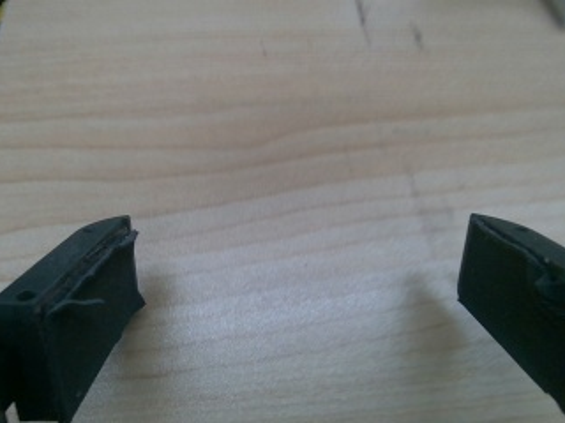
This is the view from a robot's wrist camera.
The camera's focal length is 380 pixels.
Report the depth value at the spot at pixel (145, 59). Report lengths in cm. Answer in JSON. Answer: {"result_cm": 14.1}
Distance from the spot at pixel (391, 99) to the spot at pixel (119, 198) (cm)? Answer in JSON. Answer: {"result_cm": 9.9}
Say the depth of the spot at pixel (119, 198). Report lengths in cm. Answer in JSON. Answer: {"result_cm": 11.4}
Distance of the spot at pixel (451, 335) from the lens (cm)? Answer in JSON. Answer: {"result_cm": 10.4}
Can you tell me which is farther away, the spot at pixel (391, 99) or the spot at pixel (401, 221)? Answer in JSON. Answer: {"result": "spot at pixel (391, 99)"}
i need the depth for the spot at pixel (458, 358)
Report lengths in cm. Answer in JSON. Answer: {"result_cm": 10.2}
